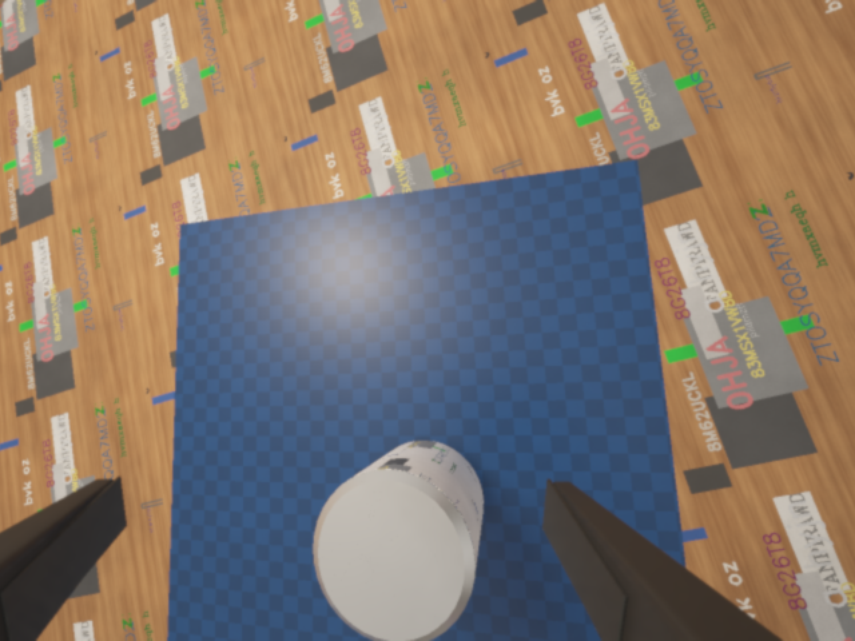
Query: Which of the can and the spot at column 808, row 582 has the smaller distance to the fingertips?
Result: The can
Query: If I wanted my jaws lined up with the spot at column 406, row 485, how far would I slide sideways?
Result: Right: 0.9 inches
Query: The gripper should point straight at the spot at column 543, row 596. How far must it move in each in-plane direction?
Result: Right: 4.4 inches, down: 6.3 inches
